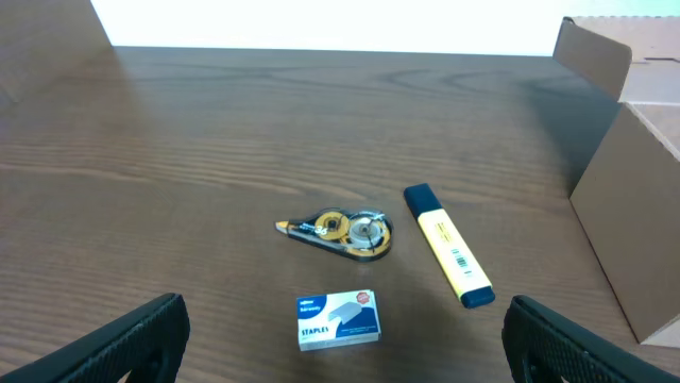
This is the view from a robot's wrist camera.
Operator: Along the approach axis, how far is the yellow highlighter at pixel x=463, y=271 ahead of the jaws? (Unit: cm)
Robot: ~12.5 centimeters
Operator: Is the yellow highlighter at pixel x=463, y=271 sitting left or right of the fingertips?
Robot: right
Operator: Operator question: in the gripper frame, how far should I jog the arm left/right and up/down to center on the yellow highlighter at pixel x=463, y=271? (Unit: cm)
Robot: right 8.7 centimeters and down 8.7 centimeters
